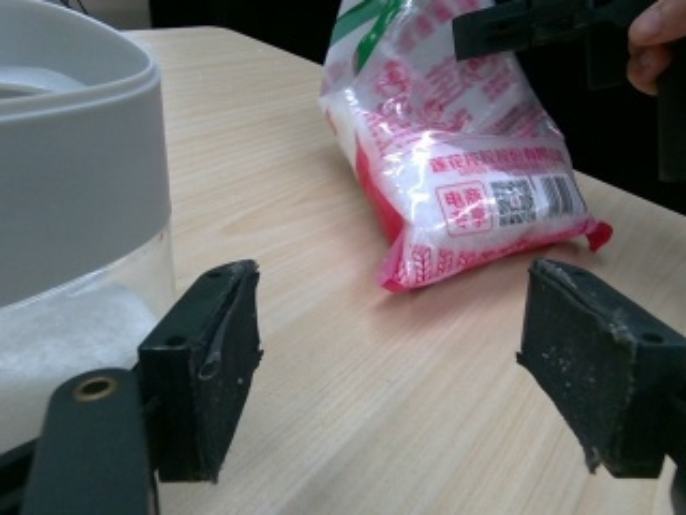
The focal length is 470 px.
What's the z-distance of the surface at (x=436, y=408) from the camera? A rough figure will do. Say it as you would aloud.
seventeen centimetres

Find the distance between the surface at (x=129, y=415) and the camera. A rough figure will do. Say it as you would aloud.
six centimetres

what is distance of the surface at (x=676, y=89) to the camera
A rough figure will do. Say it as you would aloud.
twenty-three centimetres

